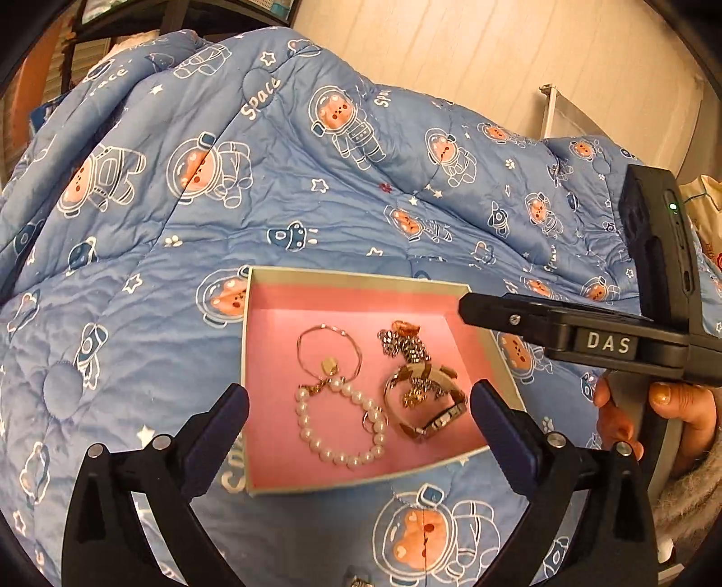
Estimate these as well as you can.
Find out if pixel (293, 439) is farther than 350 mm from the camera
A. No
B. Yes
A. No
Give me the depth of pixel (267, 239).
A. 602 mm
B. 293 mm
B. 293 mm
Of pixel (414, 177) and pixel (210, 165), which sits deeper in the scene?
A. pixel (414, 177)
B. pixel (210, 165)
A. pixel (414, 177)
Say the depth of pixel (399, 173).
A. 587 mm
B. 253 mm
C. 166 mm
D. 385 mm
D. 385 mm
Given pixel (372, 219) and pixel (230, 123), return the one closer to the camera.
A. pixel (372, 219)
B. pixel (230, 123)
B. pixel (230, 123)
